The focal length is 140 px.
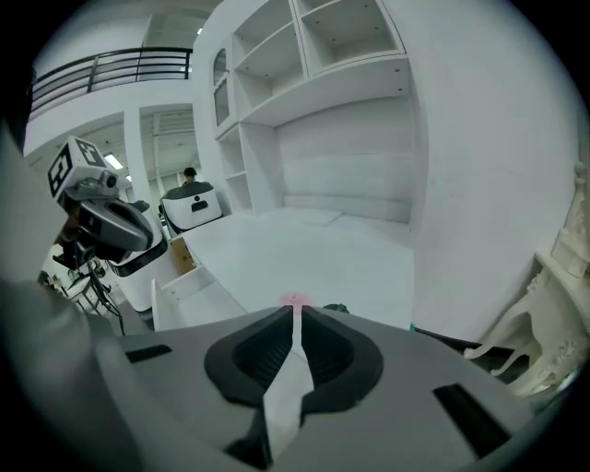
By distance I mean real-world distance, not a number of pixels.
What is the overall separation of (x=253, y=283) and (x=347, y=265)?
0.213 meters

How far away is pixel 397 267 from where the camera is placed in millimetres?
274

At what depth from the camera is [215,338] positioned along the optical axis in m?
0.051

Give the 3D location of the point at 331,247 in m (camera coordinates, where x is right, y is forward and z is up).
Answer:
(0.099, 0.389, -0.030)

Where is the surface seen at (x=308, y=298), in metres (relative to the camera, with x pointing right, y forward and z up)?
(0.021, 0.238, -0.110)

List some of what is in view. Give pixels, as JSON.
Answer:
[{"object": "green cap", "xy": [337, 308]}]

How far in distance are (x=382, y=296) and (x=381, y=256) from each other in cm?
13.5

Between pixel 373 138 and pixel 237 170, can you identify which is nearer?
pixel 373 138

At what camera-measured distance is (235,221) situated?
0.737 m

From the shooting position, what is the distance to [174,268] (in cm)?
101.4

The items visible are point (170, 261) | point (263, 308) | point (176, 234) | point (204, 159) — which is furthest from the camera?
point (204, 159)

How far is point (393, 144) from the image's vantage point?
0.414 m

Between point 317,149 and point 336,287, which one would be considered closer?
point 336,287

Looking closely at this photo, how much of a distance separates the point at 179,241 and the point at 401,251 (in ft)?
4.211

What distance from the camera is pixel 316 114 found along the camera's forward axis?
0.541 metres

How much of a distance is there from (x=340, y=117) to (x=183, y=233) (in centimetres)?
100.4

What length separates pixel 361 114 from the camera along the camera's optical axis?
1.410 ft

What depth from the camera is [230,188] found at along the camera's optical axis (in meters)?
0.852
